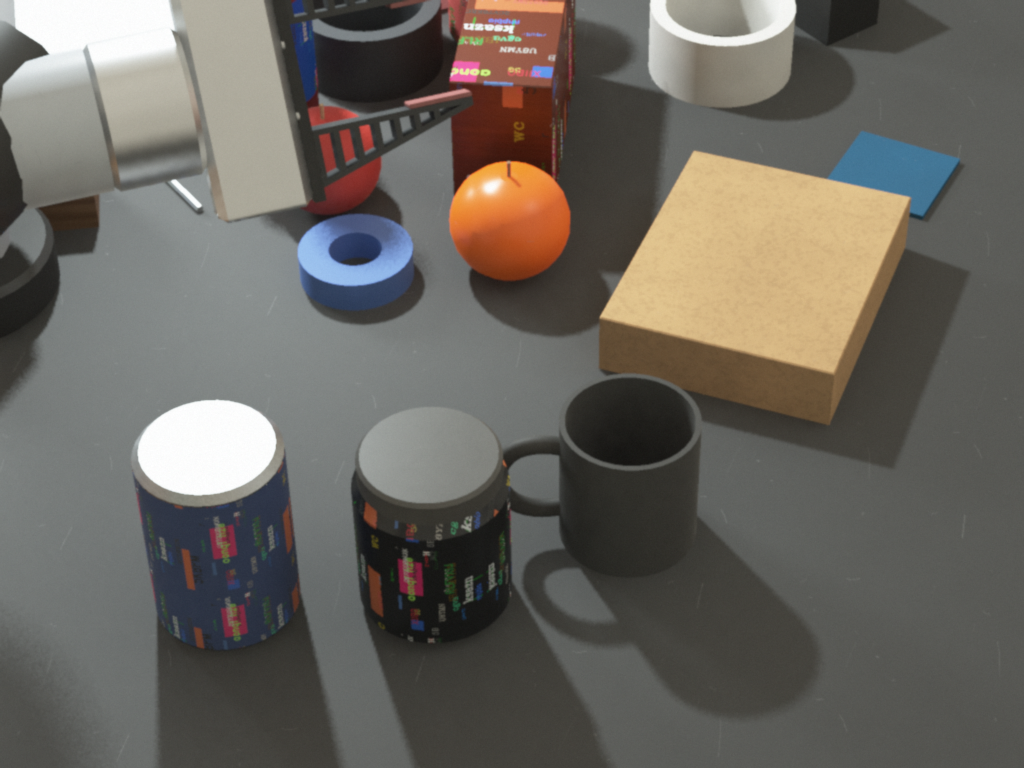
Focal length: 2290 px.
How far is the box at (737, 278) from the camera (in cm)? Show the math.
Physical size ≈ 14.2 cm
Opposite edges: (636, 253), (876, 313)
Size in pixels = sqrt((876 - 636)^2 + (313 - 253)^2) = 247 px
Distance from the camera = focal length * physical size / size in pixels = 2290 * 14.2 / 247 = 131.7 cm
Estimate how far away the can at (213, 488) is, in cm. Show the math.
Physical size ≈ 12.6 cm
Opposite edges: (199, 402), (240, 648)
Size in pixels = sqrt((240 - 199)^2 + (648 - 402)^2) = 249 px
Distance from the camera = focal length * physical size / size in pixels = 2290 * 12.6 / 249 = 115.9 cm
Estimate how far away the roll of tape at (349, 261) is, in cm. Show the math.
Physical size ≈ 6.7 cm
Opposite edges: (299, 265), (412, 258)
Size in pixels = sqrt((412 - 299)^2 + (265 - 258)^2) = 113 px
Distance from the camera = focal length * physical size / size in pixels = 2290 * 6.7 / 113 = 135.8 cm
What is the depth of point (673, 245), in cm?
133.1
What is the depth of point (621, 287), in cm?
130.3
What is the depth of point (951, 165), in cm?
144.4
